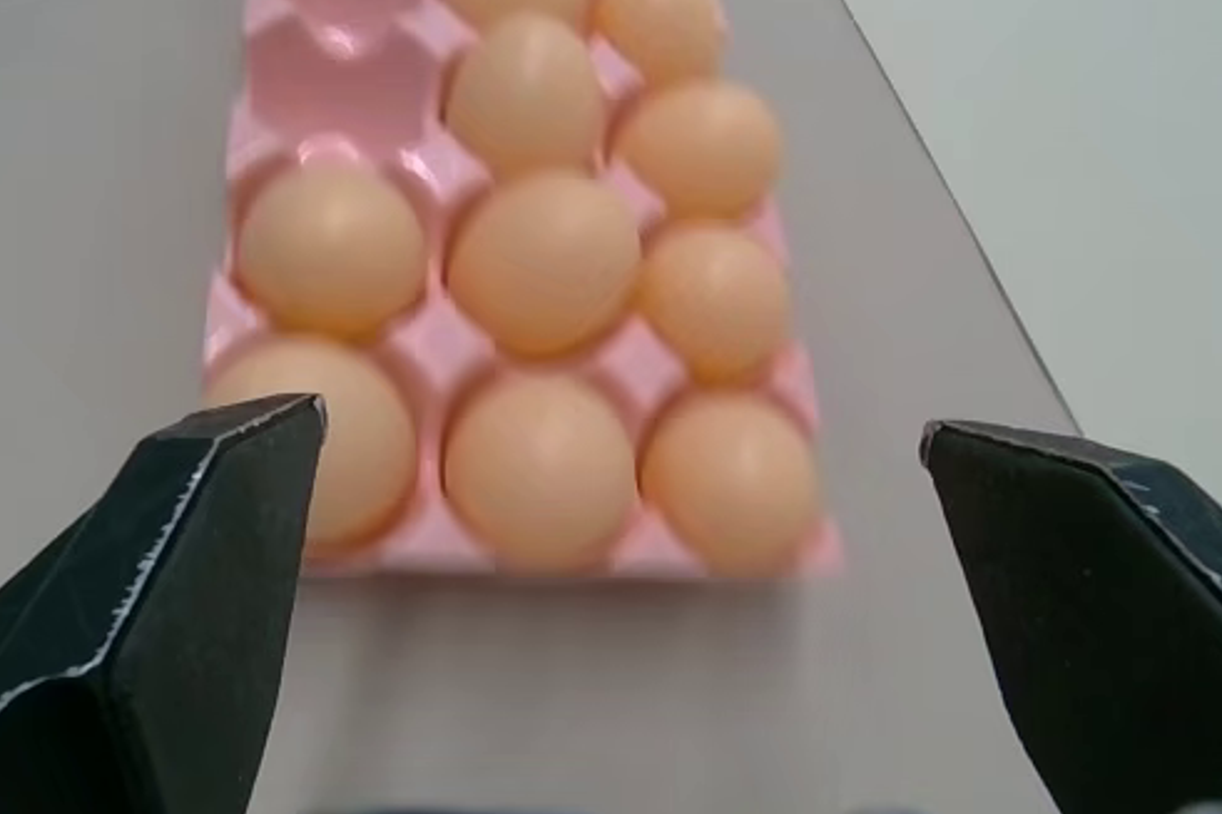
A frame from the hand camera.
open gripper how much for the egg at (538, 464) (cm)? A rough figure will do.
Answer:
4 cm.
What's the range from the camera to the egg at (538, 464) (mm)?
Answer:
190 mm.
